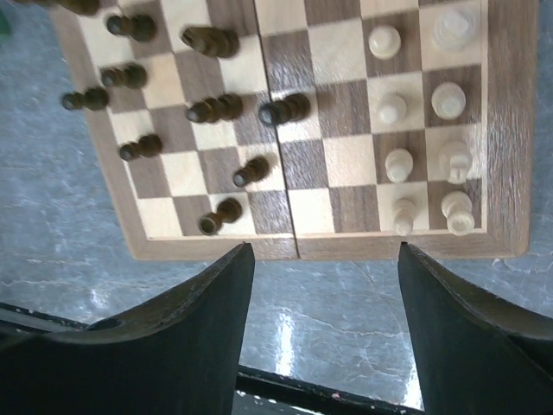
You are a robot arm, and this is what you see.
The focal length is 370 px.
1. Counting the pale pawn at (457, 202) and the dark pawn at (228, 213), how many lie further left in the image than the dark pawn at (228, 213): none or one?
none
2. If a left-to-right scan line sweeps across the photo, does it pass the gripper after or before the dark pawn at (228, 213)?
after
